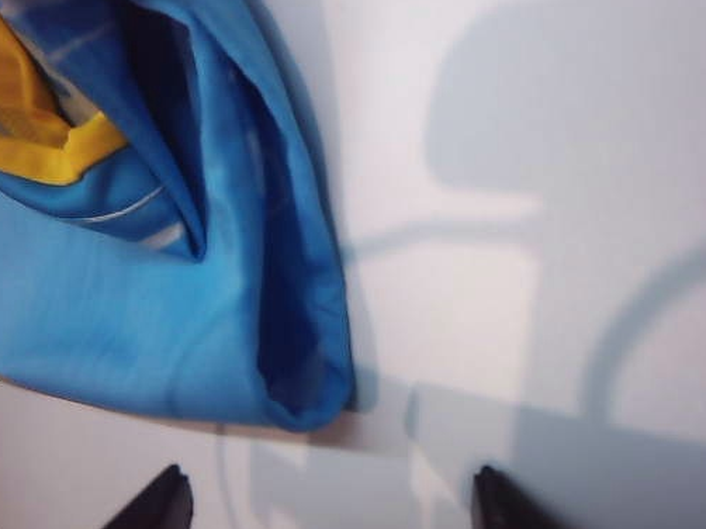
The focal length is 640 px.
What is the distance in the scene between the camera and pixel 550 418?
0.10m

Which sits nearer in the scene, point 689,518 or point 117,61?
point 689,518

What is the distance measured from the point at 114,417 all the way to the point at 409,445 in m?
0.15

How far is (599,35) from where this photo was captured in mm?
86

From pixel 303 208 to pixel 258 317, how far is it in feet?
0.08

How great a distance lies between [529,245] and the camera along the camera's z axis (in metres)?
0.10

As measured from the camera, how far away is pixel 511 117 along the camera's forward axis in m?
0.10

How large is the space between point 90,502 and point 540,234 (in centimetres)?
23.6

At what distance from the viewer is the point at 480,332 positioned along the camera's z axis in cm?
10.8

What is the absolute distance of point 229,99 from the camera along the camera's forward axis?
12.7cm

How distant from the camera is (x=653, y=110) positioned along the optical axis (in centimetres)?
8.2

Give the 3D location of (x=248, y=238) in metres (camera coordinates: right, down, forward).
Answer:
(-0.021, -0.005, 0.131)

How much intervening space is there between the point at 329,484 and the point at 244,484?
0.124ft

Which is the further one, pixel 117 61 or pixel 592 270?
pixel 117 61

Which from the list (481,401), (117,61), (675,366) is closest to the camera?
(675,366)

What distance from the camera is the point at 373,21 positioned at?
0.390 feet

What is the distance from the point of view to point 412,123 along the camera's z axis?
4.49 inches

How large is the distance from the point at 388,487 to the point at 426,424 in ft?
0.06

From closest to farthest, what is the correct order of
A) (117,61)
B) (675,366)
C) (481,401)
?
(675,366)
(481,401)
(117,61)

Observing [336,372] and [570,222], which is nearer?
[570,222]

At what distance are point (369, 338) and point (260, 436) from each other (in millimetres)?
52

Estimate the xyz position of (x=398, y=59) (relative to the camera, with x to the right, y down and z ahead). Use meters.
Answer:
(0.008, -0.037, 0.115)

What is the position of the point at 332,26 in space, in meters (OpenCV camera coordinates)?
(-0.004, -0.048, 0.127)
